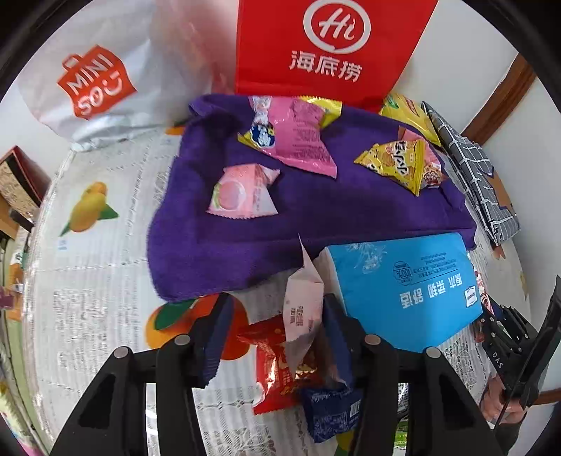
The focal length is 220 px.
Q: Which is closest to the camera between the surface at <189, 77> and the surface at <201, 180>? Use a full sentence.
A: Of the surface at <189, 77> and the surface at <201, 180>, the lower depth value goes to the surface at <201, 180>.
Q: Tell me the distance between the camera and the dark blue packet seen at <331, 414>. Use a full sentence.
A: The dark blue packet seen at <331, 414> appears at a camera distance of 0.113 m.
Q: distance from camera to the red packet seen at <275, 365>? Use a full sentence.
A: The red packet seen at <275, 365> is at a depth of 0.121 m.
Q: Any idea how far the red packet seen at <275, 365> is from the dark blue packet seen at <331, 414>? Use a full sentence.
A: The distance separating the red packet seen at <275, 365> and the dark blue packet seen at <331, 414> is roughly 0.059 m.
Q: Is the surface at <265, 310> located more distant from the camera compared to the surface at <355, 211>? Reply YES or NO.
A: NO
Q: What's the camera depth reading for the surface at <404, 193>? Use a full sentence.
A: The depth of the surface at <404, 193> is 0.229 m.
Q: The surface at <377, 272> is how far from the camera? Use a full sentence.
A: The camera is separated from the surface at <377, 272> by 0.118 m.
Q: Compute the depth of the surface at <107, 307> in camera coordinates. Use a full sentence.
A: The estimated depth of the surface at <107, 307> from the camera is 0.135 m.
